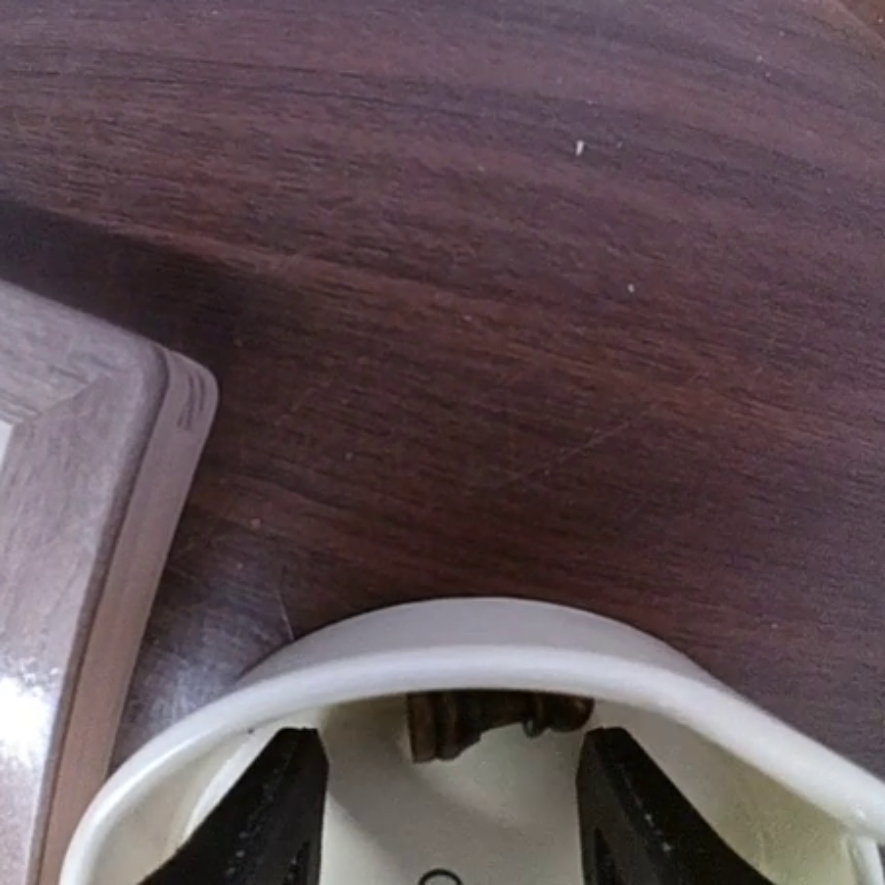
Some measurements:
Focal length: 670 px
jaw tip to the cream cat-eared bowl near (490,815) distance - 18 mm.
